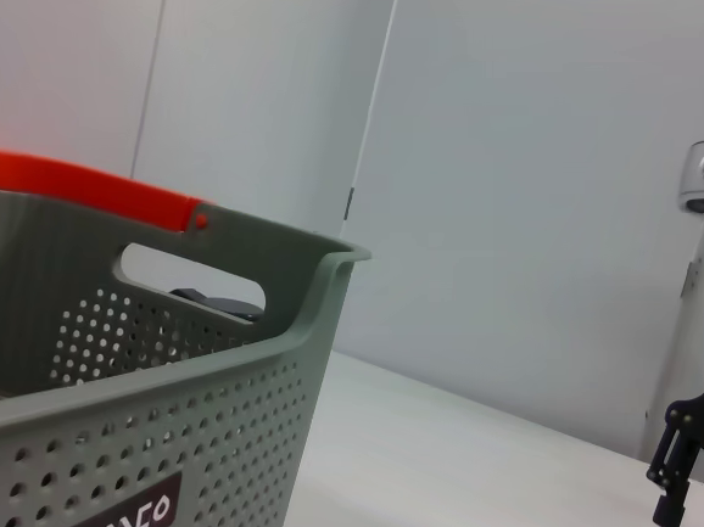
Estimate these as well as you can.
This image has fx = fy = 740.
Q: Could you estimate how far the point at column 113, row 132 is from the camera? Give it in centimeters.
A: The depth is 54.4 cm.
Q: Which would the camera see as farther away: the point at column 468, row 146 or the point at column 29, row 280?
A: The more distant is the point at column 468, row 146.
Q: Estimate depth: the point at column 139, row 466. Give it in centimeters.
A: 24.6 cm from the camera.
Q: Taking depth into account, what's the distance between the point at column 139, row 466 and the point at column 374, row 231? Give it in centimeters.
A: About 69.0 cm, straight-line.
